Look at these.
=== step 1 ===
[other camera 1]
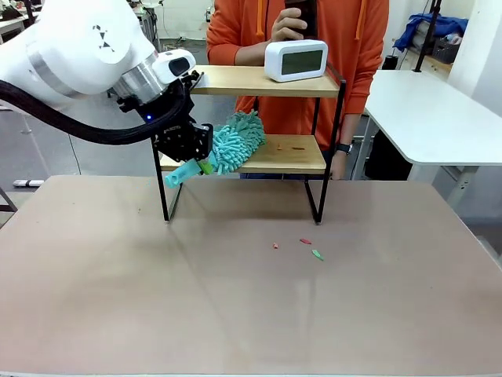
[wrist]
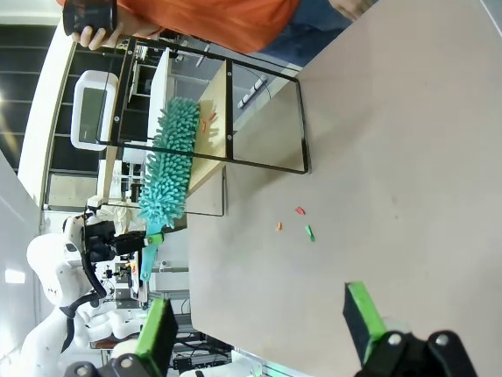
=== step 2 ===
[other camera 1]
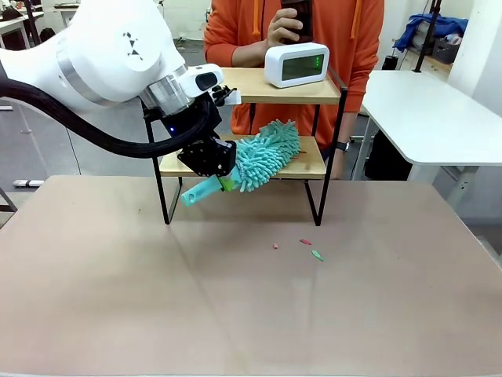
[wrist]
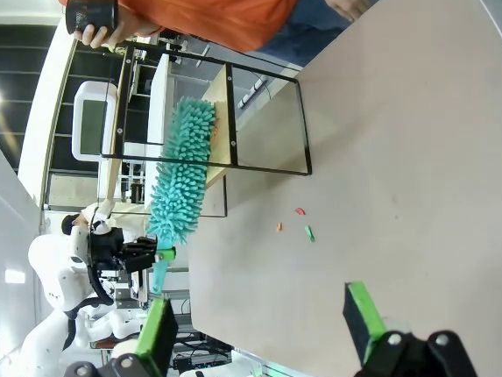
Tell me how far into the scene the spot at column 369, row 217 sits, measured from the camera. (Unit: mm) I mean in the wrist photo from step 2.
435
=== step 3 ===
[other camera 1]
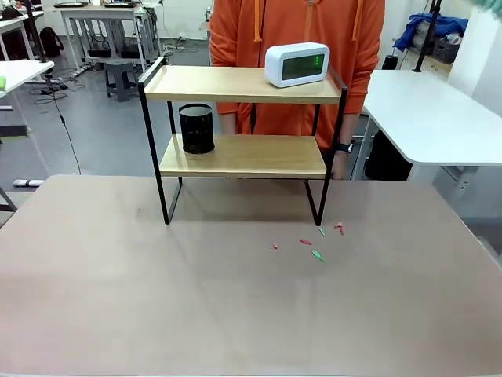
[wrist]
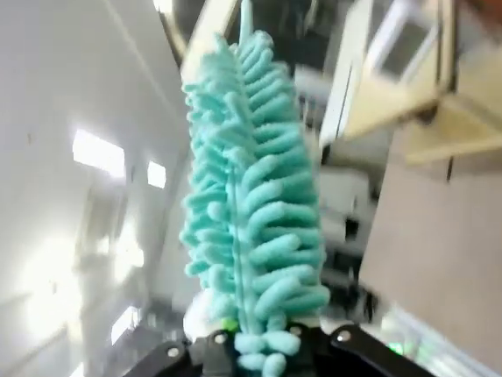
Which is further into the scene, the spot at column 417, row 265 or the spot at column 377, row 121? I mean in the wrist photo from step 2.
spot at column 377, row 121
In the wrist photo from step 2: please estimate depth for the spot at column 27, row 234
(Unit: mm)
4159
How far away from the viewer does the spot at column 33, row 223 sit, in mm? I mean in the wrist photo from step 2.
4505
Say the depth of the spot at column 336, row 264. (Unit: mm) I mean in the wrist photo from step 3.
2790
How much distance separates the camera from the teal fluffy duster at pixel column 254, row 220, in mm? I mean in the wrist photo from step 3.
126
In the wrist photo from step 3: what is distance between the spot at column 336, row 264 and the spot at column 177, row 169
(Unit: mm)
3781
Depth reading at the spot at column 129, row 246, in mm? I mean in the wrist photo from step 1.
636
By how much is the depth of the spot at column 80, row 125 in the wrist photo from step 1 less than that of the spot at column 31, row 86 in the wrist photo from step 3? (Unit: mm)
957
